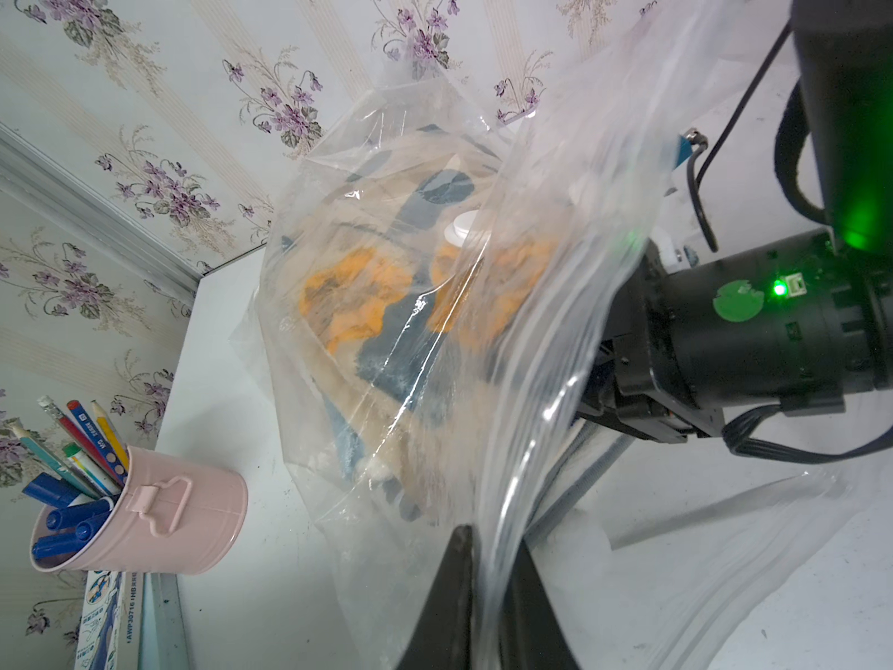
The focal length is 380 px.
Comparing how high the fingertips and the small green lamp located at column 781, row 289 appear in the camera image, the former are lower.
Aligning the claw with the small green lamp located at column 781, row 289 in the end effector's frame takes 10.0 centimeters right and 4.2 centimeters up.
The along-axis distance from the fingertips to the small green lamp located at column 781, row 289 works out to 5.8 centimeters.
